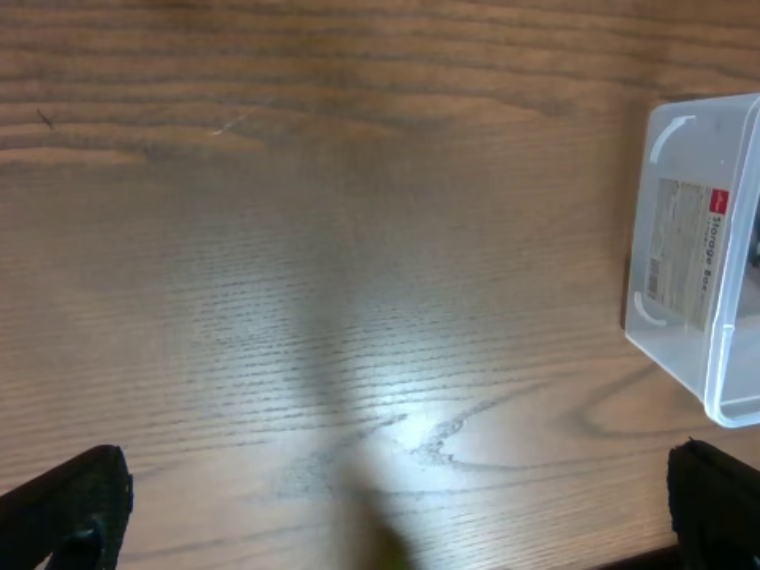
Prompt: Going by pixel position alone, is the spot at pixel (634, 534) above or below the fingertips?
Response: Below

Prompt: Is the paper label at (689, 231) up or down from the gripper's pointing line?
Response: Down

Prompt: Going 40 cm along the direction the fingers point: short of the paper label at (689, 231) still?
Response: No

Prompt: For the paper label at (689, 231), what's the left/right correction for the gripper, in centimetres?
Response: 15 cm to the right

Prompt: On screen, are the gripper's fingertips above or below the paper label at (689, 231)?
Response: Below

